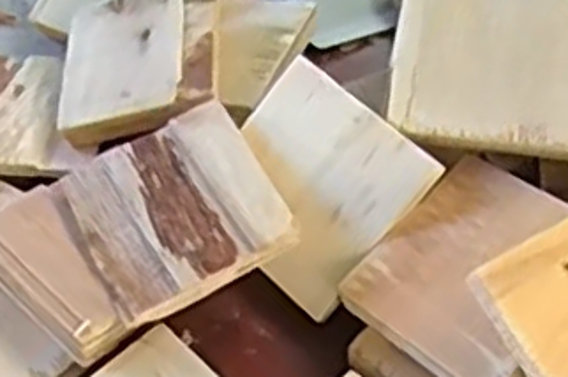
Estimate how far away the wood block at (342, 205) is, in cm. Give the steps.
Opposite edges: (382, 118), (261, 270)
True size ~ 9.0 cm
Apparent size = sqrt((382 - 261)**2 + (270 - 118)**2) = 194 px
Focal length ~ 1010 px
Distance = focal length * true size / apparent size = 1010 * 9.0 / 194 = 46.9 cm
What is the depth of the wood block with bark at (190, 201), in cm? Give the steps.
Opposite edges: (88, 263), (260, 164)
True size ~ 9.1 cm
Apparent size = sqrt((260 - 88)**2 + (263 - 164)**2) = 198 px
Distance = focal length * true size / apparent size = 1010 * 9.1 / 198 = 46.4 cm
